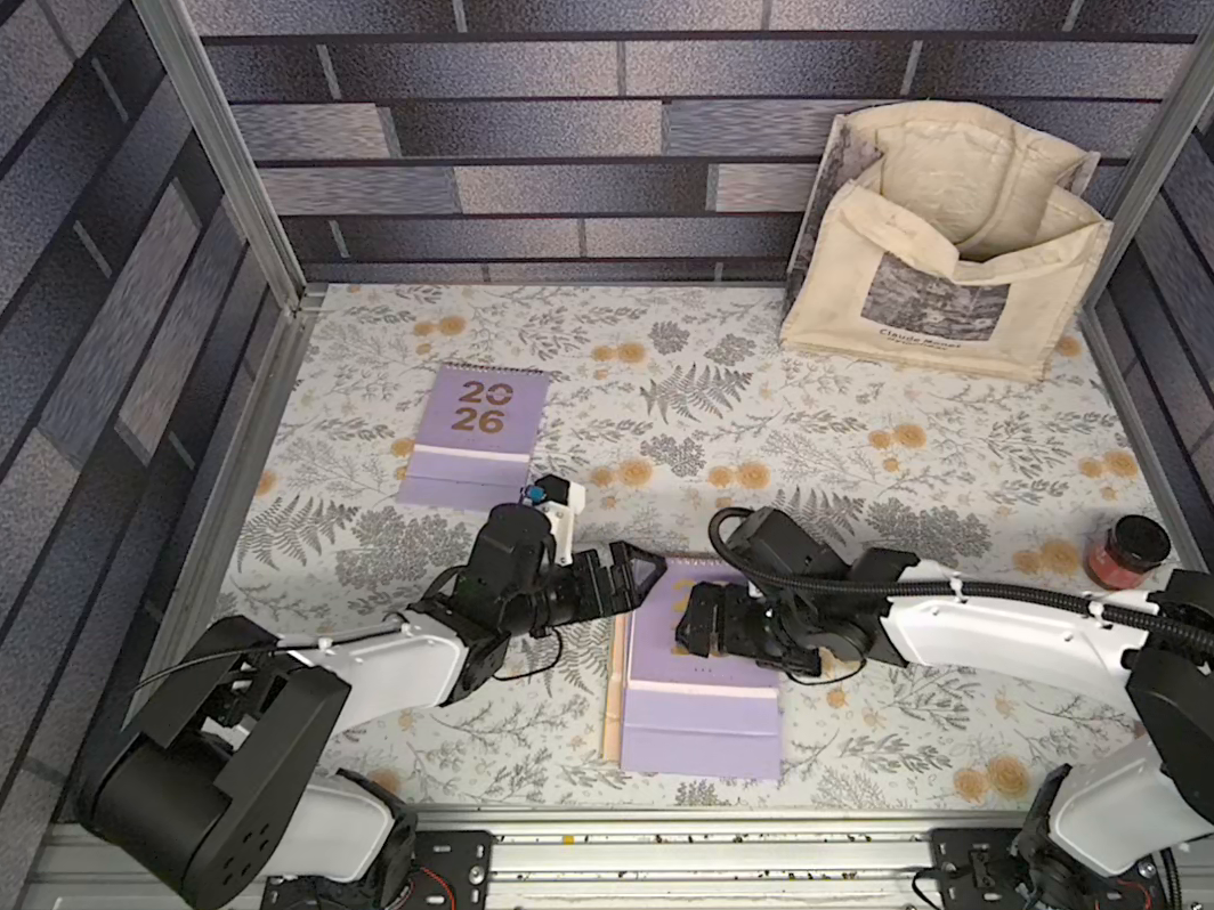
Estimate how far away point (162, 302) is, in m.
0.952
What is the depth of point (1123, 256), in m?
1.195
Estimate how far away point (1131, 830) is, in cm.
57.6
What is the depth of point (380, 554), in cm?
96.3
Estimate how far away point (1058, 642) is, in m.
0.506
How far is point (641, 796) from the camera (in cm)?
80.3
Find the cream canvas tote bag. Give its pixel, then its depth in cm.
(963, 238), 113.5 cm
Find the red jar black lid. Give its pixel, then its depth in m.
(1133, 545), 0.921 m
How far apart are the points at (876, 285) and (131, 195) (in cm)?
87.4
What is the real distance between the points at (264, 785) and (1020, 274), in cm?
87.4
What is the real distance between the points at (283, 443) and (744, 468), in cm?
59.1
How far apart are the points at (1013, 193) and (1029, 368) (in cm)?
24.6
